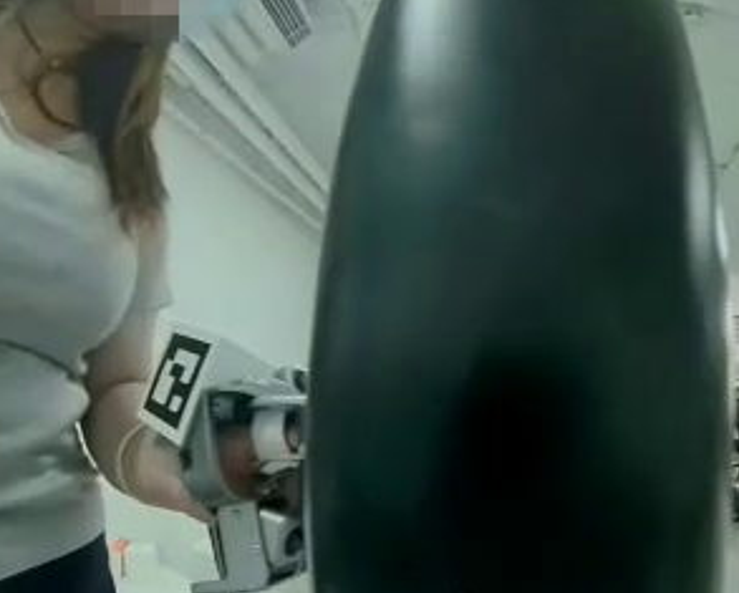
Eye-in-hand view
Q1. How far back from the lens is the surface at (288, 208)?
A1. 306 cm.

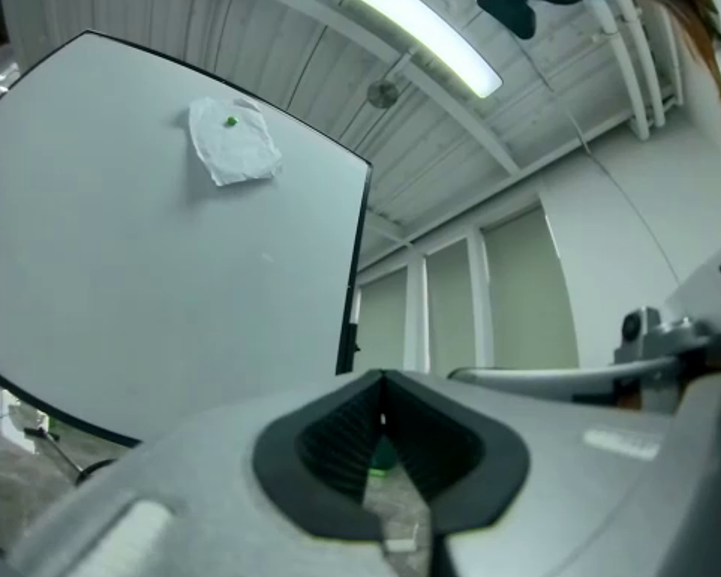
Q2. How far back from the lens is the surface at (403, 102)?
A2. 130 cm.

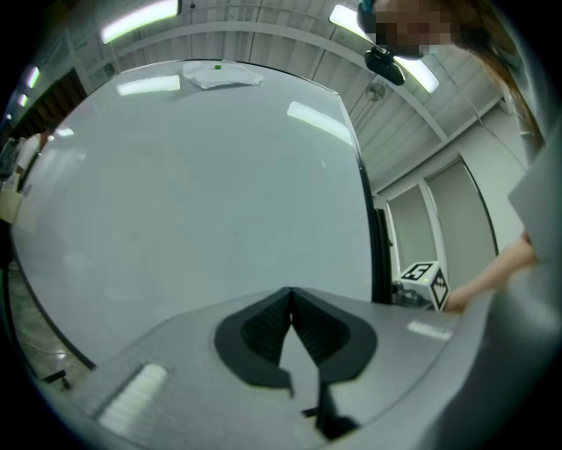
Q3. How far back from the lens is the surface at (378, 173)?
A3. 203 cm.

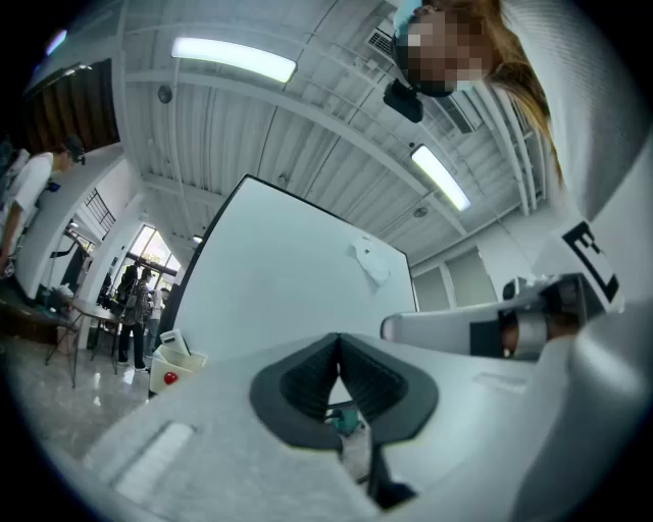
Q4. How far back from the lens is the surface at (302, 275)?
A4. 55 cm.

